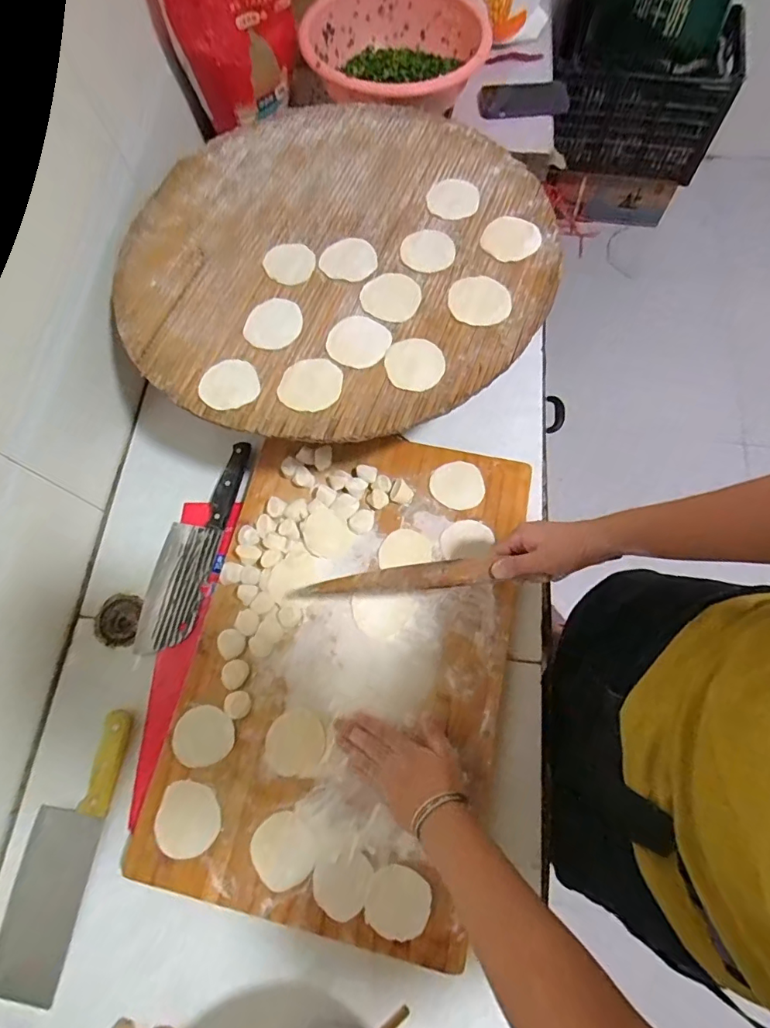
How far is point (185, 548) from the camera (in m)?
0.64
